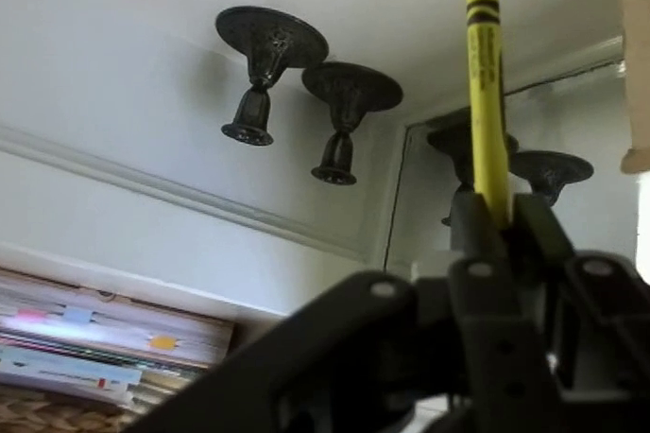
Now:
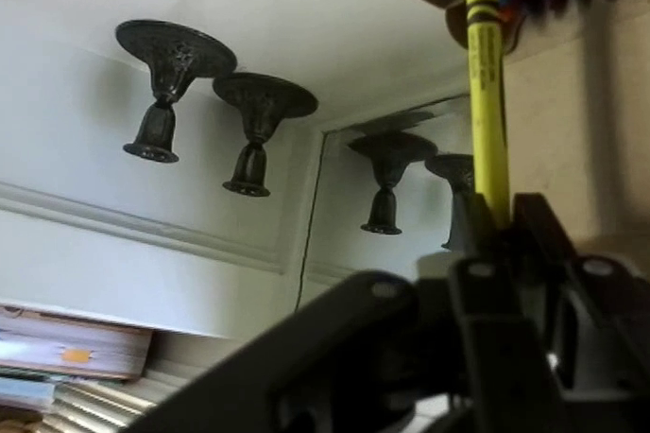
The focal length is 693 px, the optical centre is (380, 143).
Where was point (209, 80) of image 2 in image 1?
[299, 71]
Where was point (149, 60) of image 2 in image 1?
[247, 46]
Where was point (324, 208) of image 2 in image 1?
[406, 201]
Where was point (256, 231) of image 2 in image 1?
[340, 220]
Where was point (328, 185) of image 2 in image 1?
[409, 179]
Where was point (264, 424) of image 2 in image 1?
on the gripper
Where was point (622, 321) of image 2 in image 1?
on the gripper
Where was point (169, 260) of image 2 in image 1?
[259, 242]
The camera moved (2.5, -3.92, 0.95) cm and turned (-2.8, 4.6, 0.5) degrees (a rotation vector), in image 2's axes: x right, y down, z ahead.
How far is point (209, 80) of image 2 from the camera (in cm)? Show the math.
In image 1: (299, 71)
Lens distortion: small
With the camera's turn undone = (299, 71) rotated by (2.8, -4.6, -0.5) degrees = (240, 36)
Disparity in y = 36 - 80 = -44 px
Pixels from centre = 36 - 143 = -107 px
Depth = (focal length * move down - pixels from centre * move ahead) / disparity = (693 * (-3.92) - (-107) * 0.95) / (-44) = (-2716.56 - (-101.65)) / (-44) = -2614.91 / (-44) = 59.4 cm
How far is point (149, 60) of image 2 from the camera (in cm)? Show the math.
In image 1: (247, 46)
Lens distortion: small
With the camera's turn undone = (247, 46) rotated by (2.8, -4.6, -0.5) degrees = (186, 10)
Disparity in y = 10 - 60 = -50 px
Pixels from centre = 10 - 143 = -133 px
Depth = (focal length * move down - pixels from centre * move ahead) / disparity = (693 * (-3.92) - (-133) * 0.95) / (-50) = (-2716.56 - (-126.35)) / (-50) = -2590.21 / (-50) = 51.8 cm
